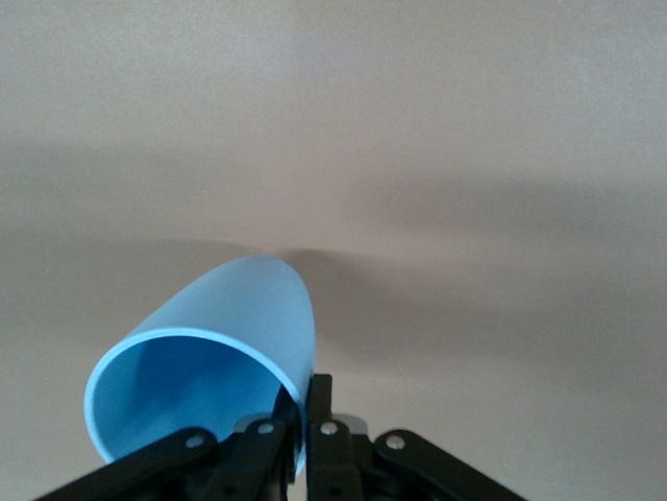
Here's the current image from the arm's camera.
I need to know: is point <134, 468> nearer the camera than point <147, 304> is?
Yes
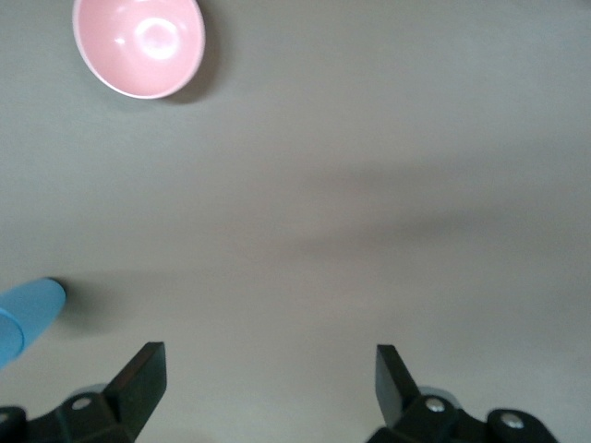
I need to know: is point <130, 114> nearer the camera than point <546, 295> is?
Yes
